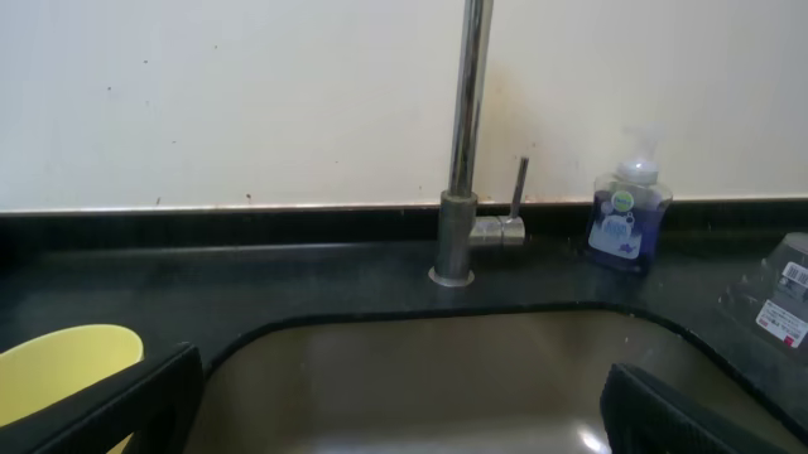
quick one: in the image, would the faucet go down or up to get to the yellow cup?
a) down b) up
a

Is the soap bottle supposed to come closer to the camera or go farther from the camera to get to the yellow cup?
a) farther b) closer
b

Looking at the picture, is the yellow cup to the right or to the left of the fingertips?
a) left b) right
a

can you tell me if the soap bottle is down or up from the yellow cup in the picture?
a) up b) down
a

What lateral direction in this image must the soap bottle travel to become aligned with the gripper?
a) left b) right
a

